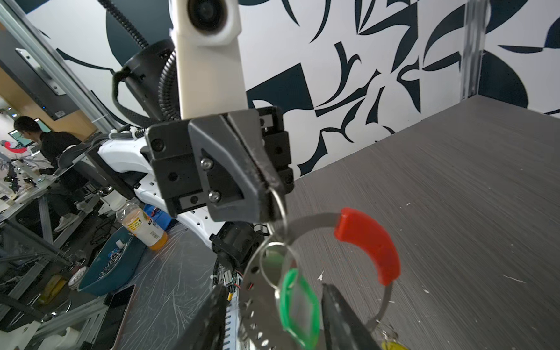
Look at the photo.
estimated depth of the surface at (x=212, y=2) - 0.12 m
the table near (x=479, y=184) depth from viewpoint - 0.45 m
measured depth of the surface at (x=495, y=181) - 0.44 m
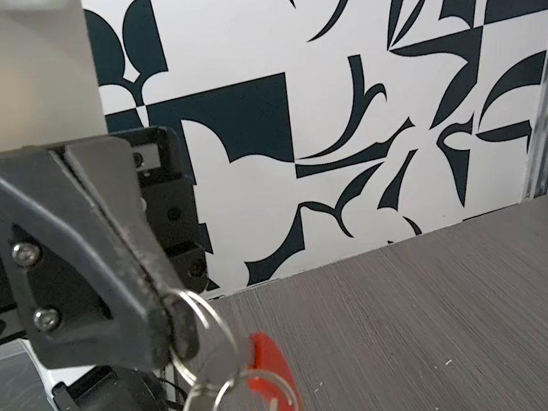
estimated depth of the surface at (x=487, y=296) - 0.59 m
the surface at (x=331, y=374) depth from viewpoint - 0.52 m
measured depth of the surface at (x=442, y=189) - 0.80 m
